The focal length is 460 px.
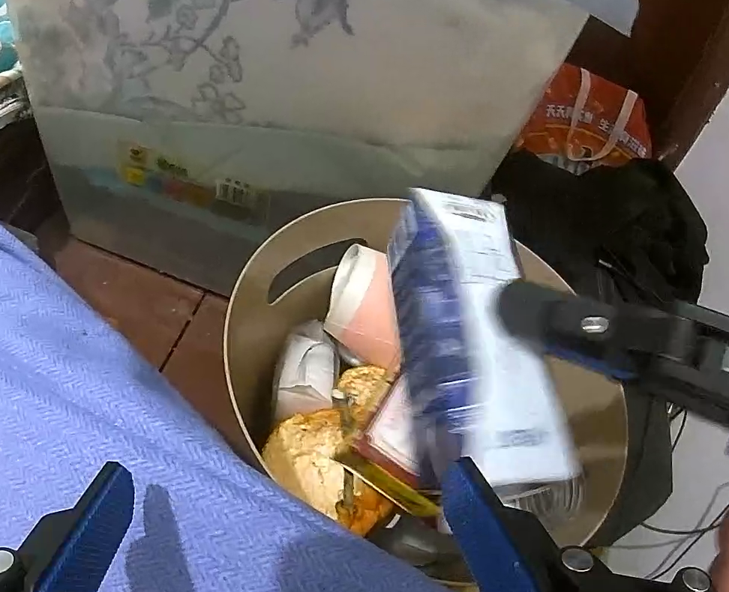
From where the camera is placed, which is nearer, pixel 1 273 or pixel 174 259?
pixel 1 273

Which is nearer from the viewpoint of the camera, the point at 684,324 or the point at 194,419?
the point at 684,324

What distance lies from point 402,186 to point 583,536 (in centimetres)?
23.4

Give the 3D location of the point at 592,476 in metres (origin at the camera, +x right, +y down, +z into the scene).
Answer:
(0.121, 0.087, 0.203)

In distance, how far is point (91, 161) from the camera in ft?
1.124

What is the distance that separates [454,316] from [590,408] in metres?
0.143

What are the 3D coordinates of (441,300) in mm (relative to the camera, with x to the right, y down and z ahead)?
(28, 1, 164)

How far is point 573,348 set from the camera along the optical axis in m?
0.133

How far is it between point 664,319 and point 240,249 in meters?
0.334

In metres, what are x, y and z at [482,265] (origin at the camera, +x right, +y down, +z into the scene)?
(0.044, -0.012, 0.168)

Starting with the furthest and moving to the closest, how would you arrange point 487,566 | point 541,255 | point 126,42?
point 541,255, point 126,42, point 487,566

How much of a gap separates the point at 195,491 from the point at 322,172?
0.232 meters

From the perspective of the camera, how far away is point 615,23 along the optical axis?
0.178 meters

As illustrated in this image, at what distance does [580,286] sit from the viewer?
1.943ft

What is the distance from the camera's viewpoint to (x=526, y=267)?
0.282 meters

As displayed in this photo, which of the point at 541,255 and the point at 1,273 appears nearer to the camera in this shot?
the point at 1,273

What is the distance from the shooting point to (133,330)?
411 millimetres

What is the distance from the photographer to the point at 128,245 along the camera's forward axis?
1.398 ft

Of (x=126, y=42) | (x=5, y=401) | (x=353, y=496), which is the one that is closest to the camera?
(x=5, y=401)

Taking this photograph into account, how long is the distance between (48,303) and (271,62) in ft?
0.608

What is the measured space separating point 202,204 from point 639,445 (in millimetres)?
605

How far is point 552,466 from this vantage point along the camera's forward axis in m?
0.128

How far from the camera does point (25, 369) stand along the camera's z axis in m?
0.131
